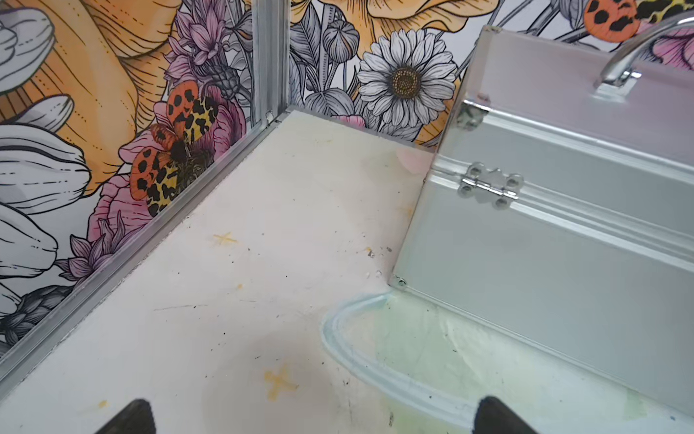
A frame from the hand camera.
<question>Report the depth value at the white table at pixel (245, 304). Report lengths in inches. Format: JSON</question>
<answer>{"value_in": 10}</answer>
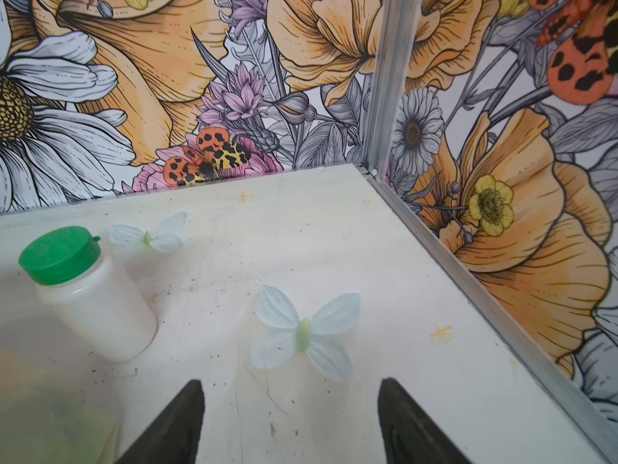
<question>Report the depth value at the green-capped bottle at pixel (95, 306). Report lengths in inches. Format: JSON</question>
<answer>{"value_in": 7}</answer>
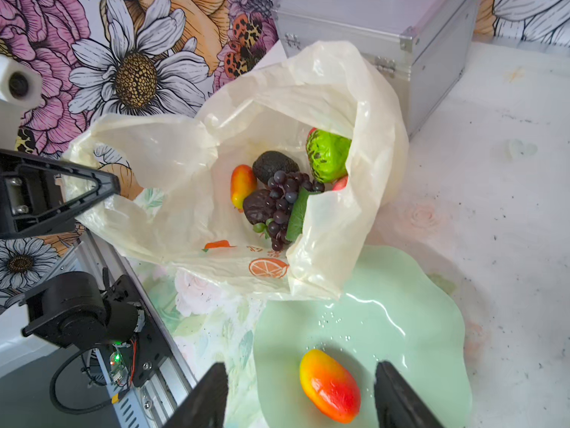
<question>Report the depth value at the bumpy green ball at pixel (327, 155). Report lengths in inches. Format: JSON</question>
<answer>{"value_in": 13}</answer>
